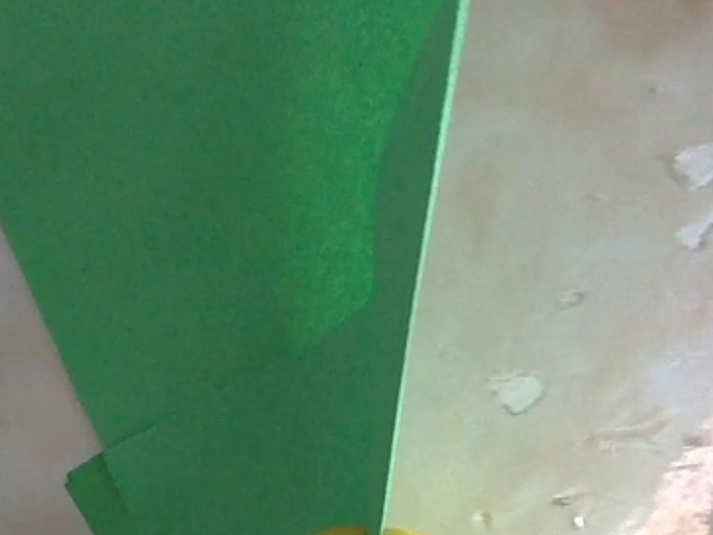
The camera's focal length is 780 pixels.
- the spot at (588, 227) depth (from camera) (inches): 4.8
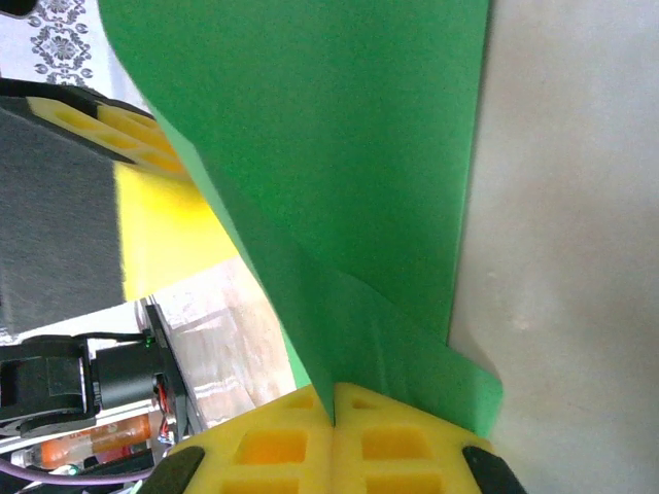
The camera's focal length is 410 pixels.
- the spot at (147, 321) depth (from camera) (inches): 19.5
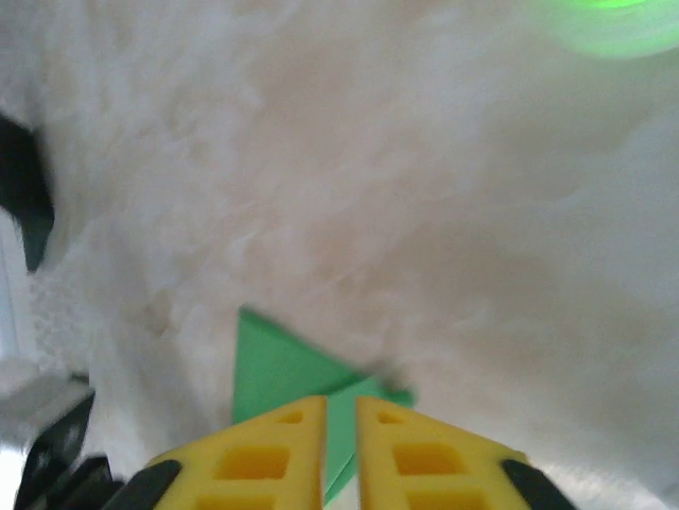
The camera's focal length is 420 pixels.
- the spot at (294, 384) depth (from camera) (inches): 6.5
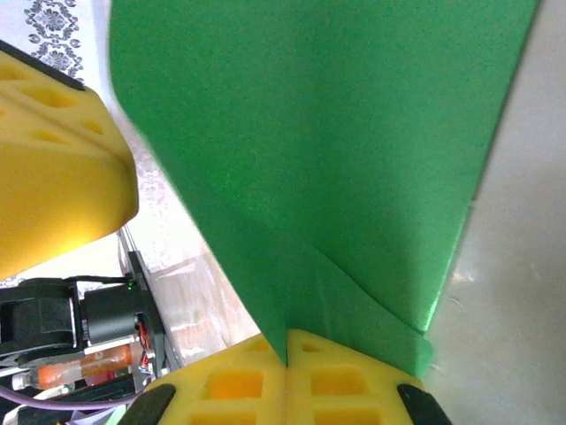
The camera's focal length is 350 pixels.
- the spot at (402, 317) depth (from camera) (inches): 2.7
